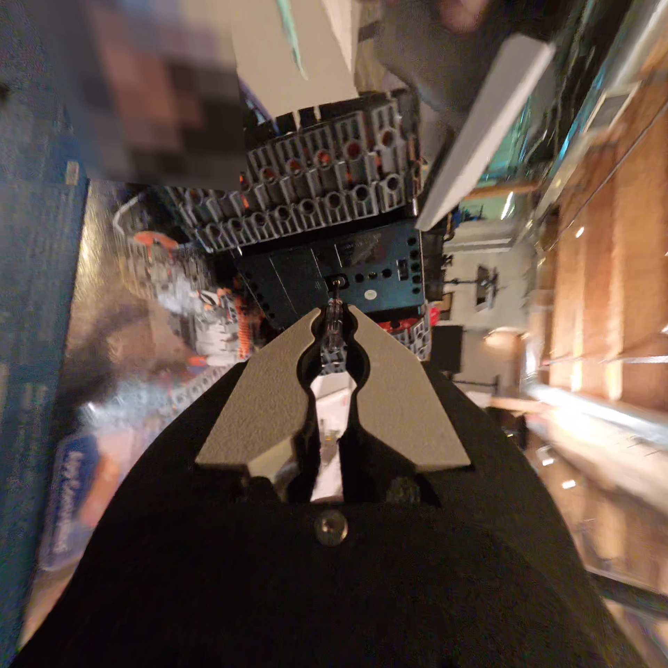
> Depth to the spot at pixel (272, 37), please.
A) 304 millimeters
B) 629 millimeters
A
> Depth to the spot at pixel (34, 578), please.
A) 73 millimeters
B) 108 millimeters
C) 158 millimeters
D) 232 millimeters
B
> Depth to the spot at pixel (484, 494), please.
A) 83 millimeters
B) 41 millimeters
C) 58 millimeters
C
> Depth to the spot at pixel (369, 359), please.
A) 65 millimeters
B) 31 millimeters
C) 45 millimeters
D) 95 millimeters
D
